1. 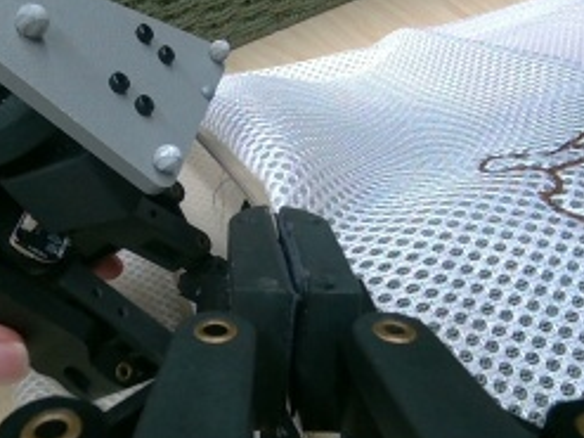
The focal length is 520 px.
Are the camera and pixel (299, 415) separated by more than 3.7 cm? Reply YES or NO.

YES.

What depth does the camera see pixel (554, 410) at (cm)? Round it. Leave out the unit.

6

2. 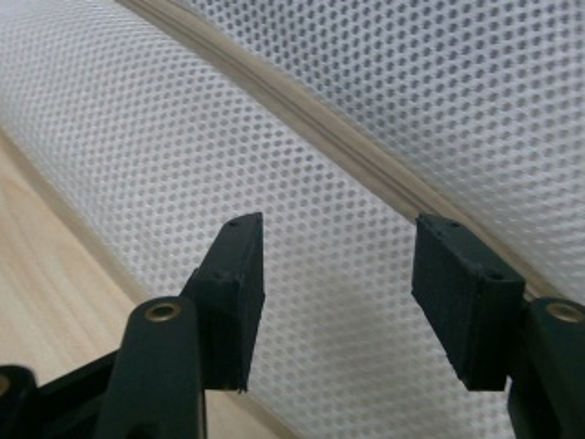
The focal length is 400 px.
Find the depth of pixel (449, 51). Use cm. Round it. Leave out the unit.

11

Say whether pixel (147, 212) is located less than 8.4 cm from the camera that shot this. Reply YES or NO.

NO.

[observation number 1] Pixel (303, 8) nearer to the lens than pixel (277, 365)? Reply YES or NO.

NO.

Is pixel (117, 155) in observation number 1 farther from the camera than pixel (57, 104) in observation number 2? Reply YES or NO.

NO.

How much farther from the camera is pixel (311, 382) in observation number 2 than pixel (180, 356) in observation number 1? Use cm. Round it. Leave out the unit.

4

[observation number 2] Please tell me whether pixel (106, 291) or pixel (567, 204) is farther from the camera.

pixel (106, 291)

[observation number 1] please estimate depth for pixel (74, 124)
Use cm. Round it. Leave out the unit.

9

